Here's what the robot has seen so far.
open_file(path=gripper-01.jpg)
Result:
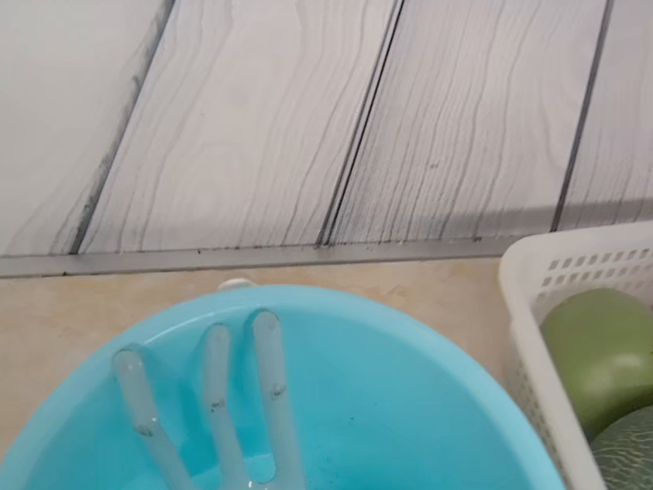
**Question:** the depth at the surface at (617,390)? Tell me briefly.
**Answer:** I'd estimate 0.335 metres.

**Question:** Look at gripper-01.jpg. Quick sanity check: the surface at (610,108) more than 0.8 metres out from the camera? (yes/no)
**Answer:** No.

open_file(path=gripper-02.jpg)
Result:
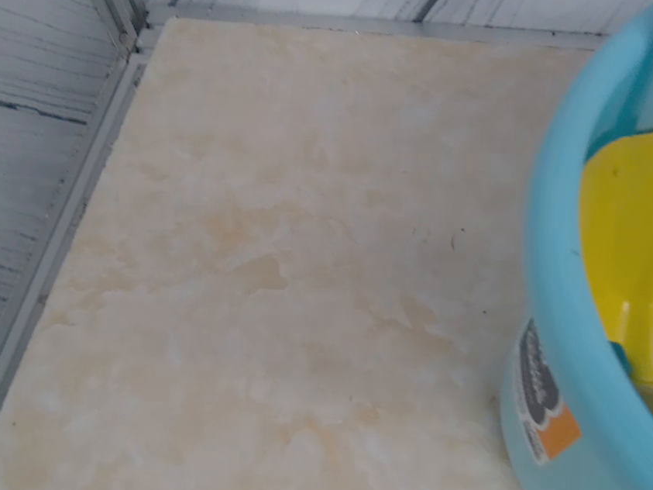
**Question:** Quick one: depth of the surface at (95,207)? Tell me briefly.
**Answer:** I'd estimate 0.398 metres.

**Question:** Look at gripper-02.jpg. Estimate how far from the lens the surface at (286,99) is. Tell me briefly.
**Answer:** Looks like 0.437 metres.

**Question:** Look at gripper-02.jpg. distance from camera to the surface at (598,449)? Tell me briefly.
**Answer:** 0.127 metres, roughly.

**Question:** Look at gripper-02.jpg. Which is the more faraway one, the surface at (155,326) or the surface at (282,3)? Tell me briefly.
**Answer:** I think the surface at (282,3).

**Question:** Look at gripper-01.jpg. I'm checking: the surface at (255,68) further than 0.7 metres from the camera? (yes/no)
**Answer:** No.

